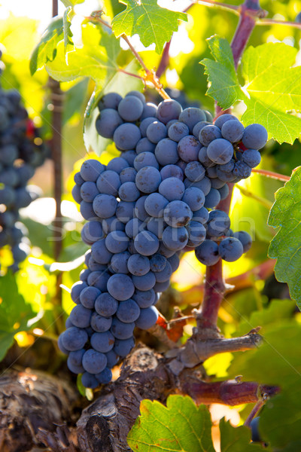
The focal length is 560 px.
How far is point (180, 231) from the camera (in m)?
0.293
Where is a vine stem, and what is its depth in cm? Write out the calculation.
Location: (147, 71)
Endpoints: (94, 11), (169, 98)
Apparent span = sqrt((169 - 94)^2 + (98 - 11)^2) = 115 px
True span ≈ 6.7 cm
Depth = focal length * true span / apparent span = 560 * 6.7 / 115 = 32.6 cm
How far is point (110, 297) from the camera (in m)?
0.305
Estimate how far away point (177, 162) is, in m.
0.311
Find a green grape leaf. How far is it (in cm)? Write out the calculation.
Location: (92, 110)
Endpoints: (85, 145), (134, 59)
Apparent span = sqrt((134 - 85)^2 + (145 - 59)^2) = 99 px
True span ≈ 6.3 cm
Depth = focal length * true span / apparent span = 560 * 6.3 / 99 = 35.6 cm
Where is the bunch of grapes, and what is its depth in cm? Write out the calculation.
Location: (149, 218)
Endpoints: (83, 385), (199, 109)
Apparent span = sqrt((199 - 83)^2 + (385 - 109)^2) = 299 px
True span ≈ 16.4 cm
Depth = focal length * true span / apparent span = 560 * 16.4 / 299 = 30.7 cm
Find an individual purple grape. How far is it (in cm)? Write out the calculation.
Location: (107, 122)
Endpoints: (101, 135), (113, 109)
Apparent span = sqrt((113 - 101)^2 + (135 - 109)^2) = 29 px
True span ≈ 1.7 cm
Depth = focal length * true span / apparent span = 560 * 1.7 / 29 = 32.8 cm
